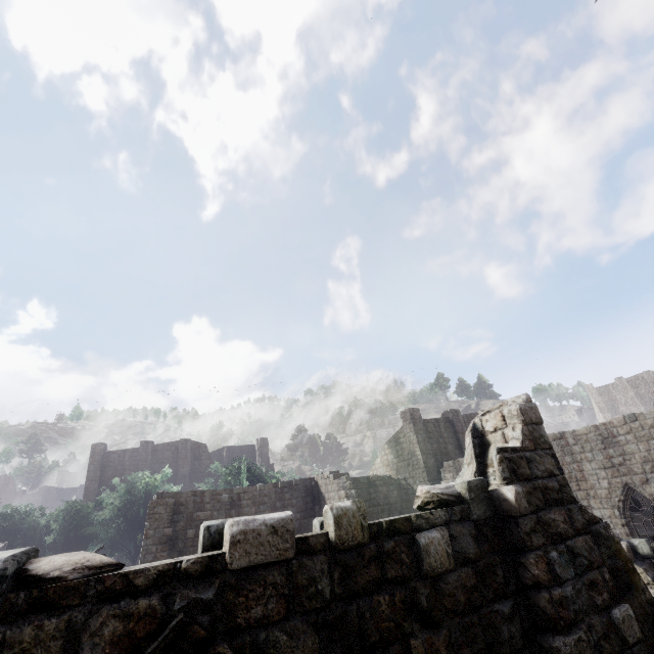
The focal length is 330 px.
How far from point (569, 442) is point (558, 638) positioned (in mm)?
17649

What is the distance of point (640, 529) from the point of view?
67.2ft

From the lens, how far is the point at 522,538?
3941mm

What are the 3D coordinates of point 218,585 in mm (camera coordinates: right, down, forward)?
(-898, 2130, 2699)

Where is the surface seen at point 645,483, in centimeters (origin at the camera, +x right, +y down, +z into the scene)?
(1409, 694, 1448)

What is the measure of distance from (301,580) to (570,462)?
1997 cm

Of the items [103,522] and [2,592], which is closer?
[2,592]

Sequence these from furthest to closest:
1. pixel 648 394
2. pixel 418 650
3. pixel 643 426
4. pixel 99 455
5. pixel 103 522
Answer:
pixel 648 394 > pixel 99 455 > pixel 103 522 > pixel 643 426 > pixel 418 650

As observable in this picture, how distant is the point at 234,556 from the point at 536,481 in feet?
13.1

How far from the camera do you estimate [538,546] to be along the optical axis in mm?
3896

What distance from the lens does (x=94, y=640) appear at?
89.4 inches

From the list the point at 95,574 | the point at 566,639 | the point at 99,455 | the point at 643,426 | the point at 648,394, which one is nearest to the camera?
the point at 95,574

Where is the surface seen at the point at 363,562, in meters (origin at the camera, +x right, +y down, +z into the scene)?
(0.36, 2.35, 3.26)

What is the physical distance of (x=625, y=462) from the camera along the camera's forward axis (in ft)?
49.8

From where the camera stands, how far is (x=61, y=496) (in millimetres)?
75250

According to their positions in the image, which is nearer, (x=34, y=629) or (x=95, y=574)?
(x=34, y=629)

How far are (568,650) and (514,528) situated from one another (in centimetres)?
109

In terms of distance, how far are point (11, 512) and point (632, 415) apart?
140 ft

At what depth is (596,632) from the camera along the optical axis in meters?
3.66

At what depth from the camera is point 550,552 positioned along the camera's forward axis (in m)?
3.93

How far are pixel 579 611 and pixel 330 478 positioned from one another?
59.8ft

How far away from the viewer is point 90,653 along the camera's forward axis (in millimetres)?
2234

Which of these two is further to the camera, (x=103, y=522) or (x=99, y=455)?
(x=99, y=455)
